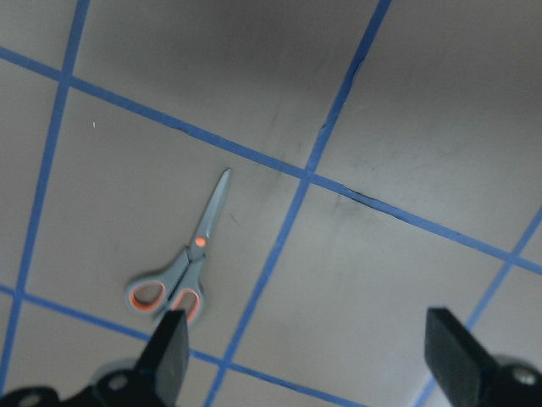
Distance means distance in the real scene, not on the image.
### What's the spatial distance between pixel [59, 259] and pixel [268, 296]? No need to be exact.
about 21 cm

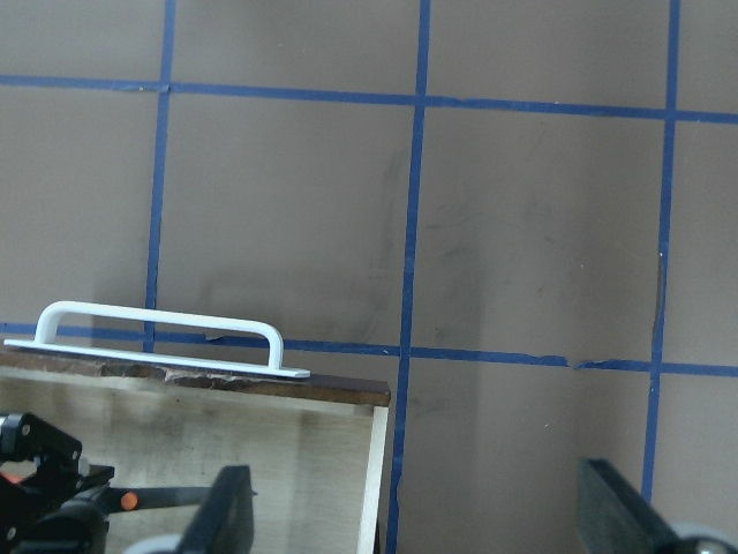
### What's the spatial distance between pixel [566, 523] and pixel [499, 155]? No need to be exact.
about 36 cm

